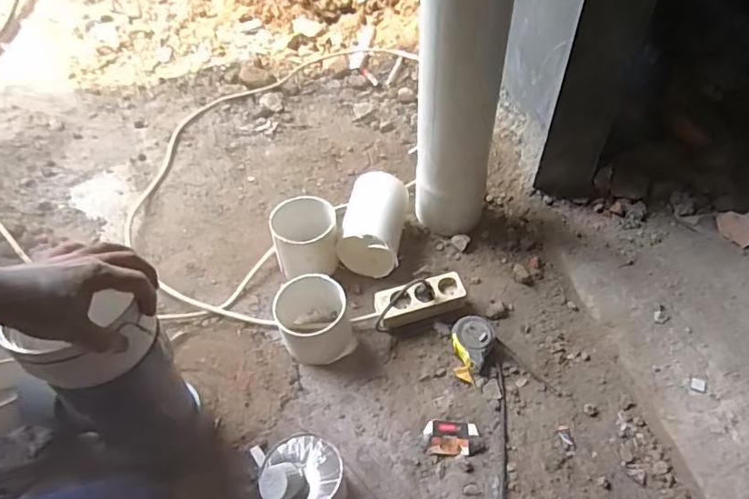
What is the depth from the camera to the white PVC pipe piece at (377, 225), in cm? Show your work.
Opposite edges: (384, 172), (363, 277)
Actual size across the line of sight ≈ 21.3 cm
Size in the image = √((384 - 363)² + (277 - 172)²) = 107 px
Focal length ≈ 530 px
Depth = focal length · actual size / size in the image = 530 · 21.3 / 107 = 105.5 cm
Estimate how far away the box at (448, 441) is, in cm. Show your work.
Opposite edges: (422, 436), (480, 440)
Actual size across the line of sight ≈ 8.8 cm
Size in the image = √((480 - 422)² + (440 - 436)²) = 58 px
Depth = focal length · actual size / size in the image = 530 · 8.8 / 58 = 80.4 cm
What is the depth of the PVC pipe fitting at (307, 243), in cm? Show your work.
Opposite edges: (302, 195), (302, 276)
Actual size across the line of sight ≈ 15.0 cm
Size in the image = 276 - 195 = 81 px
Depth = focal length · actual size / size in the image = 530 · 15.0 / 81 = 98.1 cm
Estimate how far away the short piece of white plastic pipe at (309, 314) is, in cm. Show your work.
Opposite edges: (314, 274), (314, 366)
Actual size across the line of sight ≈ 15.2 cm
Size in the image = 366 - 274 = 92 px
Depth = focal length · actual size / size in the image = 530 · 15.2 / 92 = 87.6 cm
